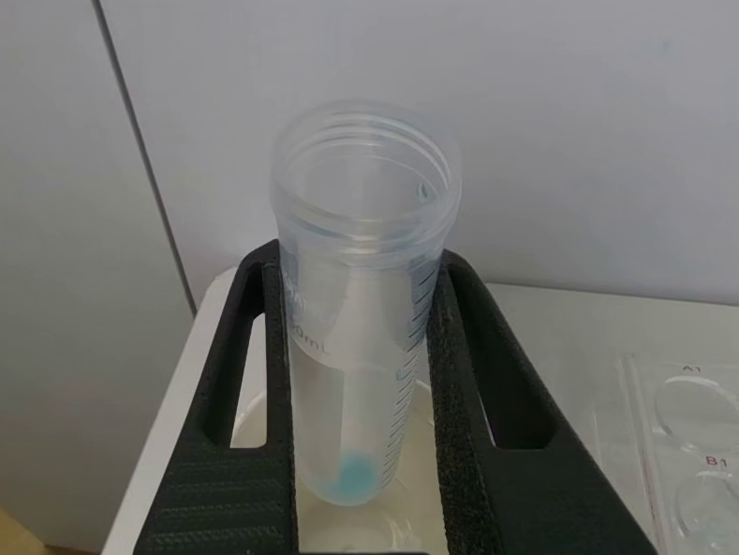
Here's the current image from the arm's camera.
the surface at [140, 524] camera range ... 27 cm
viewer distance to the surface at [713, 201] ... 31 cm
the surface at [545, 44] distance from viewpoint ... 26 cm
